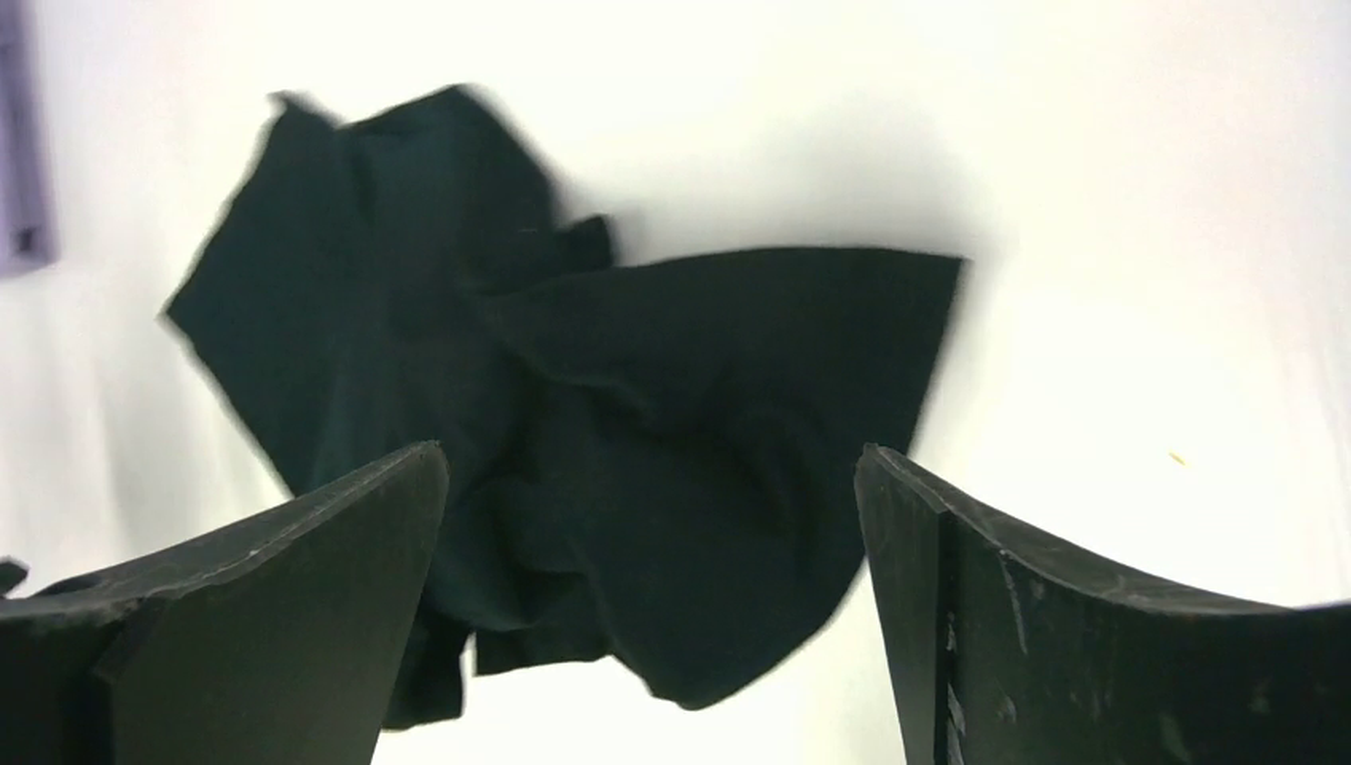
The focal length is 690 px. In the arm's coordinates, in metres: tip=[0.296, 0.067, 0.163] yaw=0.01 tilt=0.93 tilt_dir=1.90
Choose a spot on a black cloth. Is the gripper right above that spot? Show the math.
Black cloth: at (653, 402)
Going straight down, the gripper lands at: (794, 418)
Error right in the picture ~ -0.058 m
Error up in the picture ~ 0.007 m
Picture right, in the arm's axes = (cos(yaw), sin(yaw)) = (cos(0.01), sin(0.01)) = (1.000, 0.010)
Picture up, in the arm's axes = (-sin(yaw), cos(yaw)) = (-0.010, 1.000)
Move = error right * picture right + error up * picture up = -0.058 * (1.000, 0.010) + 0.007 * (-0.010, 1.000) = (-0.058, 0.006) m
Target = tip + move = (0.296, 0.067) + (-0.058, 0.006) = (0.238, 0.073) m
Length of the move = sqrt((-0.058)**2 + 0.006**2) = 0.058 m
Lined up (within 0.02 m)? 0.058 >= 0.02, so no
